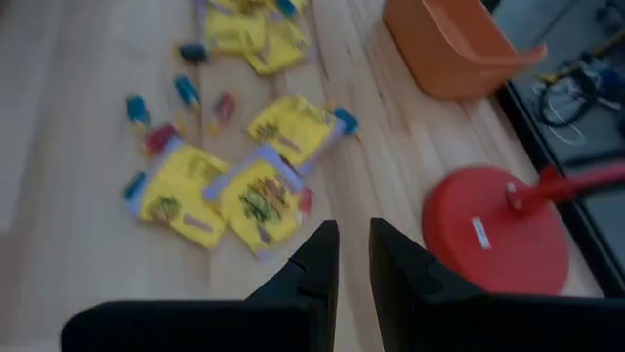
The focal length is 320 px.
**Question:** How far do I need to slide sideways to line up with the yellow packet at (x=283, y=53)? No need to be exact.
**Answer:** Compared with the fingertips, the yellow packet at (x=283, y=53) sits off to the side by 0.05 m to the left.

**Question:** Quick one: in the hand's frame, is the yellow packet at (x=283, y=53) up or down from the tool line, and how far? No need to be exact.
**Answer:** The up/down move of the end effector in its own frame that lines it up with the yellow packet at (x=283, y=53) is 0.06 m up.

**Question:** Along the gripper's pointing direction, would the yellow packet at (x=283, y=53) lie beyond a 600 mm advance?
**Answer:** no

